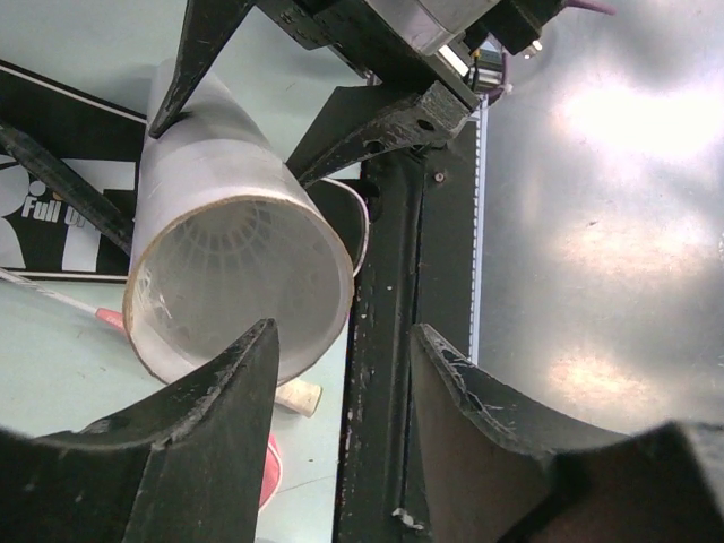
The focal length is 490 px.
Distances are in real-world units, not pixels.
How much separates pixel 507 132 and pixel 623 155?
0.150 metres

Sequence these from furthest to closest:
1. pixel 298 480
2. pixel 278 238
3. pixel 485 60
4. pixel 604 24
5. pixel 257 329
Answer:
pixel 604 24 → pixel 485 60 → pixel 298 480 → pixel 278 238 → pixel 257 329

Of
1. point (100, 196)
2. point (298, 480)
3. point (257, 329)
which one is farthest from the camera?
point (298, 480)

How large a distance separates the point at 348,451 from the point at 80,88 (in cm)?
42.8

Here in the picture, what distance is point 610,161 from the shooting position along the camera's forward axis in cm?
57.1

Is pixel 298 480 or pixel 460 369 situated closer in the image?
pixel 460 369

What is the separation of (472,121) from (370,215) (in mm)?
164

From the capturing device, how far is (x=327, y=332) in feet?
0.484

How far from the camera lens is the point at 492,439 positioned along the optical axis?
0.065 meters

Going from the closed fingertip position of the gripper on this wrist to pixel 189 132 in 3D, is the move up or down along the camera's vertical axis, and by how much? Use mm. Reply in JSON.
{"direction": "up", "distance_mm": 74}

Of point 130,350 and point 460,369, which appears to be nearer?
point 460,369

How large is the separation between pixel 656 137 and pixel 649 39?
0.129 m

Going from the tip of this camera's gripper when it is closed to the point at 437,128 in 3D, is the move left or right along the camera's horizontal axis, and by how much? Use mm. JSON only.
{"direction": "right", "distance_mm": 35}

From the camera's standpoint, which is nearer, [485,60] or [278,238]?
[278,238]

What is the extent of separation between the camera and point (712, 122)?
2.006 ft

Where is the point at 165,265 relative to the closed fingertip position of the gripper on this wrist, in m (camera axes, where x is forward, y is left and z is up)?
(0.013, 0.059, 0.020)

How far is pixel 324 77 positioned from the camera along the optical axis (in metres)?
0.508

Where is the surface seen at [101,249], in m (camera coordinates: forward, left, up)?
(0.426, 0.233, 0.020)

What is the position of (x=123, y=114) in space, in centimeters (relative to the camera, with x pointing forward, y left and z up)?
(43.8, 21.9, 14.4)

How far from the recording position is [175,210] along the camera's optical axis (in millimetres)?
127

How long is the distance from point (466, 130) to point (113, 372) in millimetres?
429

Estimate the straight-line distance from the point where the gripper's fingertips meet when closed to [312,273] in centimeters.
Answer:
2.0

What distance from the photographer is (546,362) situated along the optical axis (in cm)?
51.7

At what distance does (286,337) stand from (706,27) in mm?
744

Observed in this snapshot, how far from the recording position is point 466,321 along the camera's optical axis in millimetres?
501

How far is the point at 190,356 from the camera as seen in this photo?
148 millimetres

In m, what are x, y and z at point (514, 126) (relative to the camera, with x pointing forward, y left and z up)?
(0.550, -0.170, 0.163)
